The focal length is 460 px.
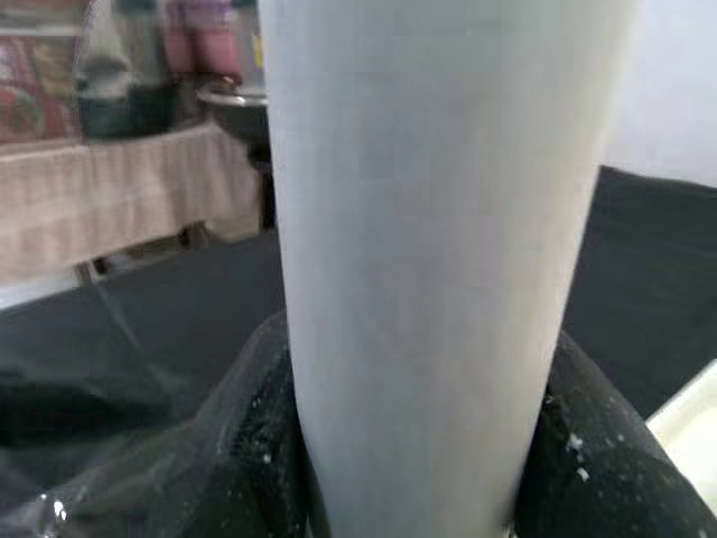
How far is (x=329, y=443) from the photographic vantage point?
0.199ft

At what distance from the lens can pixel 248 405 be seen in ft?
0.203

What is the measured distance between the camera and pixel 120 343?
0.387 m

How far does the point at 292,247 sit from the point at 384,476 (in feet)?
0.105

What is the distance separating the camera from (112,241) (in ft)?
3.116

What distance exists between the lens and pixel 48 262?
0.892m

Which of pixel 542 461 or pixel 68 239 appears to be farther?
pixel 68 239

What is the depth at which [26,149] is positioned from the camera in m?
0.828

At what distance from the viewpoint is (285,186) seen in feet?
0.184

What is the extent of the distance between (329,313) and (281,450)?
0.066 ft

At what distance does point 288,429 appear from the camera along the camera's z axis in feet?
0.203

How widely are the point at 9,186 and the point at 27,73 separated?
202 mm

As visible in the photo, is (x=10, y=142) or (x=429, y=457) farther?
(x=10, y=142)

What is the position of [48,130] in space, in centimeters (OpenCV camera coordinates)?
(-57.6, -24.7, 84.0)

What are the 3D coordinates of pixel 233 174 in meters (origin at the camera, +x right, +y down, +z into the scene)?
(-0.298, -0.213, 1.080)

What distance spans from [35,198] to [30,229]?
0.192ft

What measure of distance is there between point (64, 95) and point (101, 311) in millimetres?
624

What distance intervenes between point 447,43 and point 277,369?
4.8 cm

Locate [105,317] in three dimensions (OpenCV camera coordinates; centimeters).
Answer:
(-23.3, 5.0, 41.7)

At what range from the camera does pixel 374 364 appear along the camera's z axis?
0.175ft
